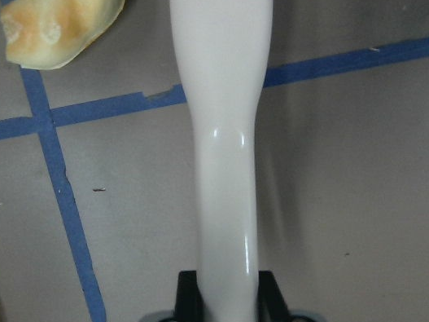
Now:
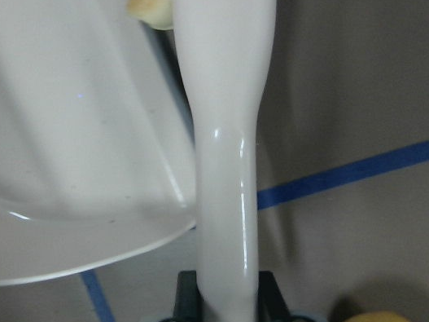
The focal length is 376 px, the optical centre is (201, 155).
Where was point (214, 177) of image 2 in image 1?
moved
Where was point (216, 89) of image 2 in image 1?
moved
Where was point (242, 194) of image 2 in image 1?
moved
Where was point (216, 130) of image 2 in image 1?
moved
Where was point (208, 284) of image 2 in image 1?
moved
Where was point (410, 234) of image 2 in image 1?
out of view
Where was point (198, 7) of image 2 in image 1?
moved
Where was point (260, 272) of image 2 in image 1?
on the gripper
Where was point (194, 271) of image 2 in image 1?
on the gripper
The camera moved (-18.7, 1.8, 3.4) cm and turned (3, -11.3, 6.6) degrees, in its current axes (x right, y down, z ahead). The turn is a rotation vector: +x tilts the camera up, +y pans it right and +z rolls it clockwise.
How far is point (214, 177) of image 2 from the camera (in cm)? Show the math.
Match in image 1: it moved, so can't triangulate
Depth by eye ≈ 13.1 cm
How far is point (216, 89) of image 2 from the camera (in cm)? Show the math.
Match in image 1: it moved, so can't triangulate
Depth by eye ≈ 13.1 cm
